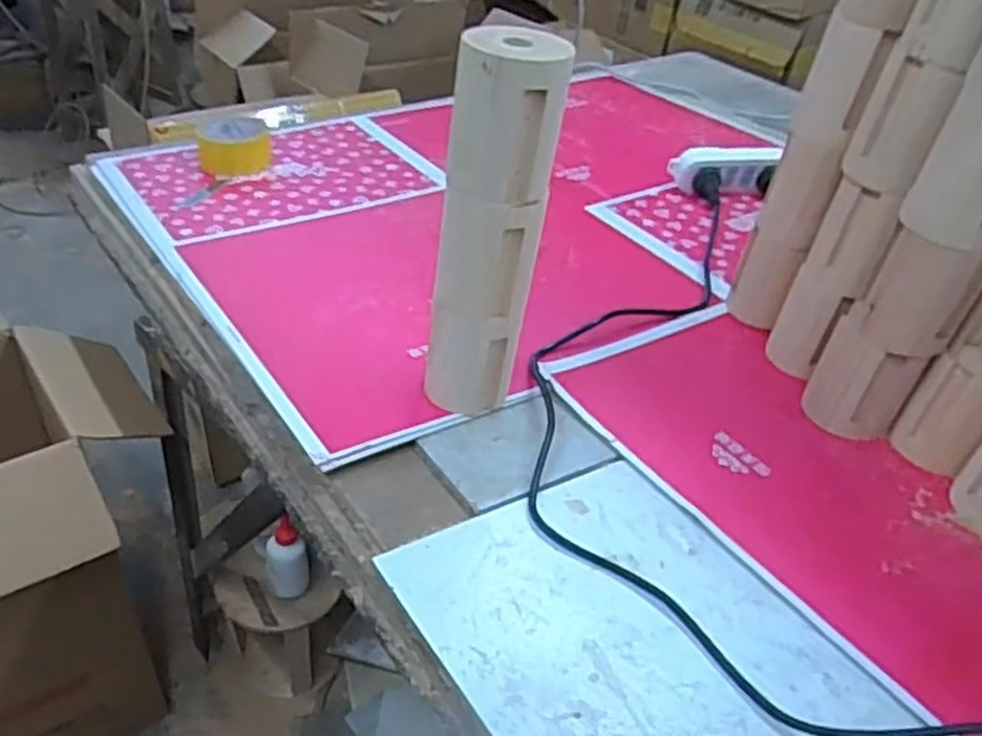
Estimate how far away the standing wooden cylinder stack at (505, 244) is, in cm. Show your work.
Endpoints: (522, 26), (468, 417)
Actual span ≈ 31.4 cm
Span in the image = sqrt((522 - 468)^2 + (417 - 26)^2) = 395 px
Focal length ≈ 790 px
Depth = focal length * actual span / span in the image = 790 * 31.4 / 395 = 62.8 cm
